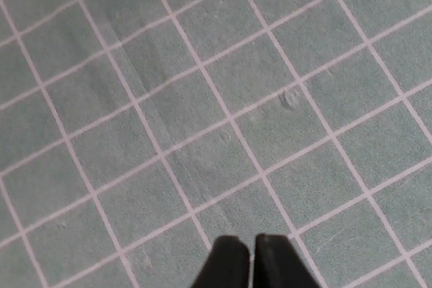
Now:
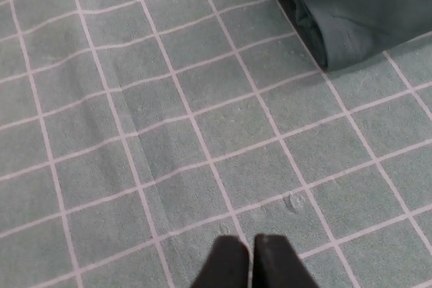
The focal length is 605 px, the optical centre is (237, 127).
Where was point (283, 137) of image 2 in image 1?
[270, 28]
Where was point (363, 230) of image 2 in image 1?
[359, 119]
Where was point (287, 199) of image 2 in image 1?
[282, 96]
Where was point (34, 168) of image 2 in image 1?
[26, 94]
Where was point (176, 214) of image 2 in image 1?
[176, 127]
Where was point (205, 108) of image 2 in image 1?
[185, 5]
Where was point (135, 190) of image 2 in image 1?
[131, 106]
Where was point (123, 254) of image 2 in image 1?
[132, 172]
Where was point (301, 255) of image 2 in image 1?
[302, 151]
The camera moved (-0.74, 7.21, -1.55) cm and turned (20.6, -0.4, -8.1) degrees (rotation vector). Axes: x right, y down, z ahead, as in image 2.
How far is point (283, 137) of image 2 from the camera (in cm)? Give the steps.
Match in image 1: (270, 28)
Lens distortion: small
With the camera's turn undone = (270, 28) rotated by (-20.6, 0.4, 8.1) degrees = (273, 253)
Parallax in y = 253 - 137 = 116 px
Pixels from centre = 253 - 127 = 126 px
Depth = (focal length × move down - pixels from centre × move ahead) / parallax = (605 × 7.21 - 126 × (-1.55)) / 116 = (4362.05 - (-195.3)) / 116 = 4557.35 / 116 = 39.3 cm
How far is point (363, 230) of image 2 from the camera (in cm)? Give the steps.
Match in image 1: (359, 119)
Lens distortion: small
With the camera's turn undone = (359, 119) rotated by (-20.6, 0.4, 8.1) degrees = (356, 364)
Parallax in y = 364 - 230 = 134 px
Pixels from centre = 364 - 127 = 237 px
Depth = (focal length × move down - pixels from centre × move ahead) / parallax = (605 × 7.21 - 237 × (-1.55)) / 134 = (4362.05 - (-367.35)) / 134 = 4729.4 / 134 = 35.3 cm
